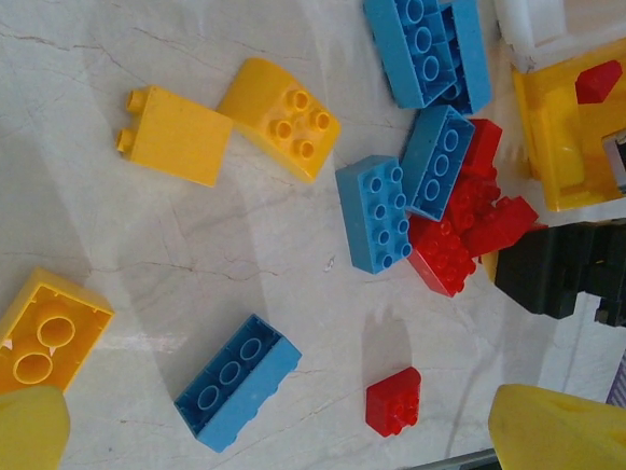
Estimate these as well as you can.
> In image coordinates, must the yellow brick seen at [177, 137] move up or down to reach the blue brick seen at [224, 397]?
down
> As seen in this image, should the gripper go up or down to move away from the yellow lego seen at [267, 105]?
down
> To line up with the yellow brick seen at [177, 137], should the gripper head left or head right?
left
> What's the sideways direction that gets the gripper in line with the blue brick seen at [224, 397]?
left
